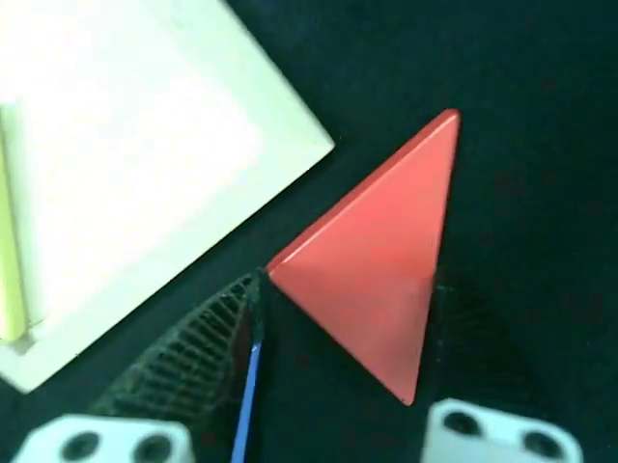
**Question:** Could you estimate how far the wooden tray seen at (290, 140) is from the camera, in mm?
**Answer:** It's roughly 122 mm from the lens.

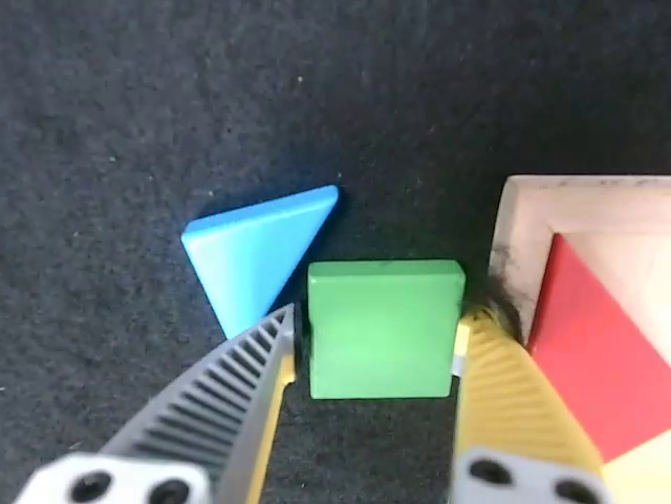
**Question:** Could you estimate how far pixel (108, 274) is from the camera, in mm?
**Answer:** It's roughly 114 mm from the lens.

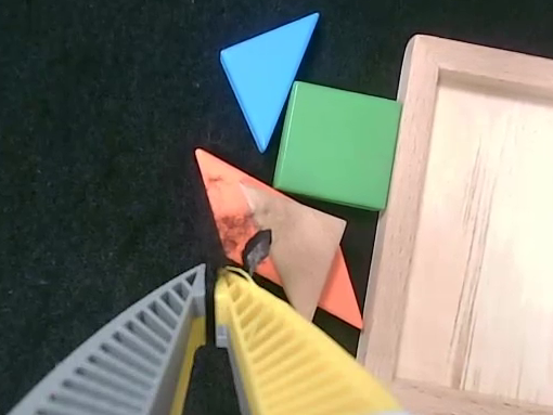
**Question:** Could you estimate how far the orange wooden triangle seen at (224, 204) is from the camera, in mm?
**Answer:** It's roughly 147 mm from the lens.

